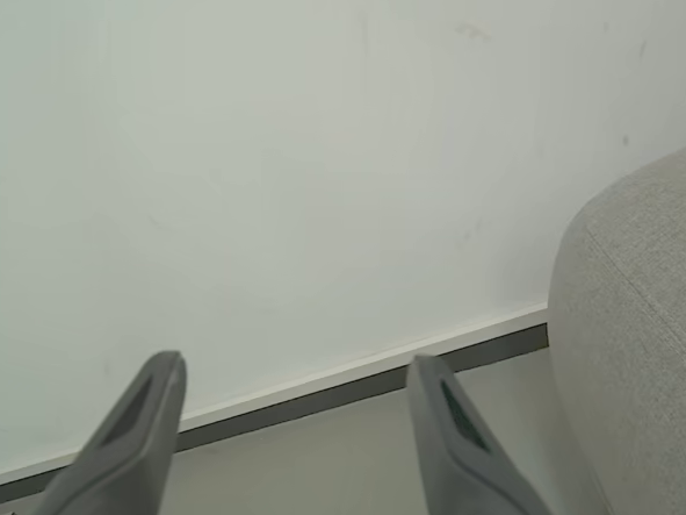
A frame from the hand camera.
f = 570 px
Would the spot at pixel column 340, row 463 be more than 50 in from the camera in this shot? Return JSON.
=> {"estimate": false}
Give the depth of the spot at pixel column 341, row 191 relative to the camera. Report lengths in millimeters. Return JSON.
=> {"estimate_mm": 711}
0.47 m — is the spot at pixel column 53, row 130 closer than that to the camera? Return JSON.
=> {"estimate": false}
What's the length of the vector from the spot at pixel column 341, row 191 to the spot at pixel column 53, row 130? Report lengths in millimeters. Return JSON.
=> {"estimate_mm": 351}
